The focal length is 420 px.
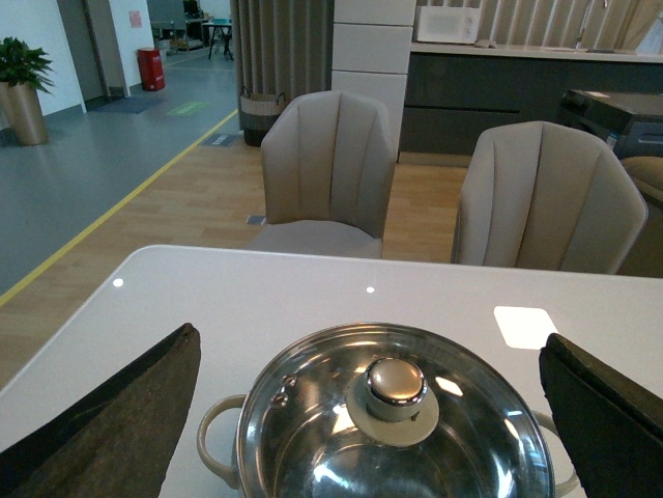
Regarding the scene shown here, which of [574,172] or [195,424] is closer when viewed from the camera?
[195,424]

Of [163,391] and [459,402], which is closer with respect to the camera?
[163,391]

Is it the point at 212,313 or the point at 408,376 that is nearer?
the point at 408,376

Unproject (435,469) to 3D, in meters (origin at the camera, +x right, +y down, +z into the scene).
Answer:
(0.089, 0.181, 0.348)

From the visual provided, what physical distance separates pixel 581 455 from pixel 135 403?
0.09 meters

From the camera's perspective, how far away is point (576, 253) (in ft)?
3.82

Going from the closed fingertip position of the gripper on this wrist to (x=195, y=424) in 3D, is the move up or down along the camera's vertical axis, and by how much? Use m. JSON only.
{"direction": "down", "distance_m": 0.182}

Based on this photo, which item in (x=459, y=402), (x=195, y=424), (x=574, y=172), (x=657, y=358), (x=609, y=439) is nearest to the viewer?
(x=609, y=439)

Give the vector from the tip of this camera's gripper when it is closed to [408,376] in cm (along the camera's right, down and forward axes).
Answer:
(4.8, 6.8, 20.2)

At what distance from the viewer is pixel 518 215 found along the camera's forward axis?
1137 mm

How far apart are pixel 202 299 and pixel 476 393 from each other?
48.4 cm

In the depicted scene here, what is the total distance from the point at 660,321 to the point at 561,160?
539 millimetres

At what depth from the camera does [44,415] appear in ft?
1.62

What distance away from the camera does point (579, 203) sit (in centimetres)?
112.1

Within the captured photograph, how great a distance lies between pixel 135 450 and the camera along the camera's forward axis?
74 mm

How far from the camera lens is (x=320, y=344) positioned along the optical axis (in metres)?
0.40

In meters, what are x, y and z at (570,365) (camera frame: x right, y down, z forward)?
(0.052, 0.024, 0.088)

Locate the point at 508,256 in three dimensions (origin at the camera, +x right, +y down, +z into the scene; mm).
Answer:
(511, 6, 1188)

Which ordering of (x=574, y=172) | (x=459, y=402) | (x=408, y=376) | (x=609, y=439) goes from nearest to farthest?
1. (x=609, y=439)
2. (x=408, y=376)
3. (x=459, y=402)
4. (x=574, y=172)

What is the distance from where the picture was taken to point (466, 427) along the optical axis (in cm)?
36.1

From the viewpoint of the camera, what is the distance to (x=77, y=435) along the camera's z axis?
0.209 feet

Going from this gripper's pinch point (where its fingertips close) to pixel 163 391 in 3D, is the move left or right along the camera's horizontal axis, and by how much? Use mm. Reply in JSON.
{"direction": "left", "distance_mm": 42}

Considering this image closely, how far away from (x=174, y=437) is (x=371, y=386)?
0.734ft

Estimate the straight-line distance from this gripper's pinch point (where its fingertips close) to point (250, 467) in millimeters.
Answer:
252

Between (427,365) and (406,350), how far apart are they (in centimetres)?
2.5

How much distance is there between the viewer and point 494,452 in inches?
13.43

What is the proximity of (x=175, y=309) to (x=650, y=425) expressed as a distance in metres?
0.69
